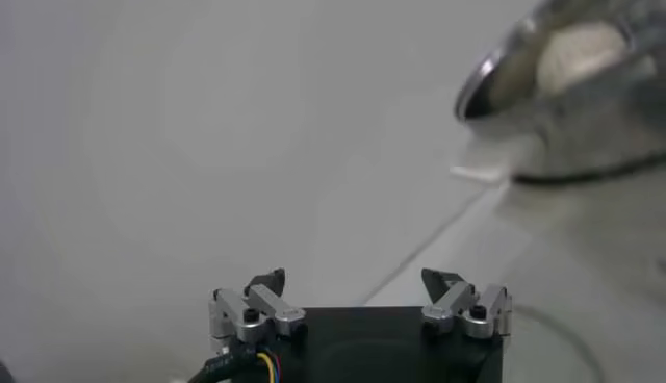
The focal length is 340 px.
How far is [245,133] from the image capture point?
61.2cm

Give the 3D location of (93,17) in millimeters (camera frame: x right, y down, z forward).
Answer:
(-405, -296, 564)

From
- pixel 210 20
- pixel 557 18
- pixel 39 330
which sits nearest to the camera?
pixel 557 18

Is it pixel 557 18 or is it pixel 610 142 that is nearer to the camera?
pixel 610 142

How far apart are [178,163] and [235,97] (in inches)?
6.27

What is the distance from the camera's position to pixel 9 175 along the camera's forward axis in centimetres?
60.4

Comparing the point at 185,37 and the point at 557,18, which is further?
the point at 185,37

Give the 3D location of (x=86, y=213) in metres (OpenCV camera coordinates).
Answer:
(-0.460, 0.035, 0.624)

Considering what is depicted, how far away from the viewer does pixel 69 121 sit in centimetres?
59.1

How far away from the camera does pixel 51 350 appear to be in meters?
0.676

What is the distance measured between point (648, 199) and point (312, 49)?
508 millimetres

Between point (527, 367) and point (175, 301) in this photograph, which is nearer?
point (527, 367)

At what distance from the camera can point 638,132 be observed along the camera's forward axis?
7.72 inches

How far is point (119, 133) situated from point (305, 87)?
13.35 inches

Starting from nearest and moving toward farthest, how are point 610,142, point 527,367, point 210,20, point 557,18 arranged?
point 610,142, point 527,367, point 557,18, point 210,20

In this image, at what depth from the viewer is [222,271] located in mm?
664

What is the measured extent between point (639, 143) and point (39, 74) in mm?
800

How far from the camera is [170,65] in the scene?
1.909ft

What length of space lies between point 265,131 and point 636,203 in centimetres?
51.9

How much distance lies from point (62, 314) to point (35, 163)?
0.296m

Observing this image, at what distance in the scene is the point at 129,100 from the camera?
58.9 cm

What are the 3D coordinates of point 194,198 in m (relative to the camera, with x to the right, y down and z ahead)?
(-0.262, 0.006, 0.630)

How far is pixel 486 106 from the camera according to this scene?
0.378 m
